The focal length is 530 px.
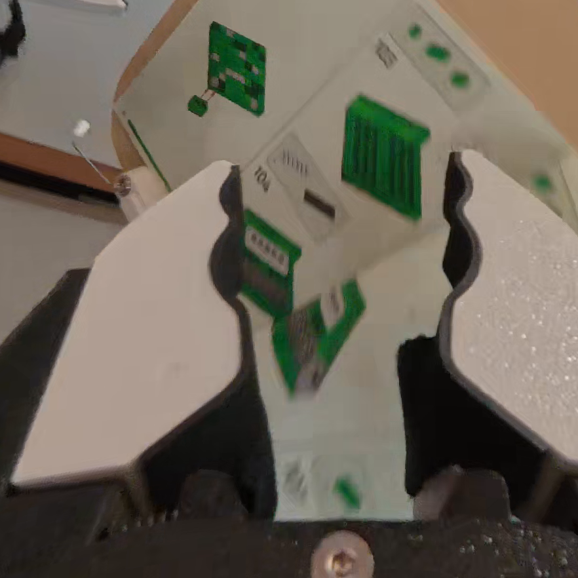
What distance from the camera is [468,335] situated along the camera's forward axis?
0.08 m

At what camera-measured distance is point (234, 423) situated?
0.08m

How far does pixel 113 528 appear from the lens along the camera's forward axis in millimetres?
67

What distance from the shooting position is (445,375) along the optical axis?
73 mm

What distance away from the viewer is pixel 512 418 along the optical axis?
0.07m

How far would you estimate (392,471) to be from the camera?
18.4 cm

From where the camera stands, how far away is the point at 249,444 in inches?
3.27

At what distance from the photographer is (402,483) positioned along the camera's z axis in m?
0.18
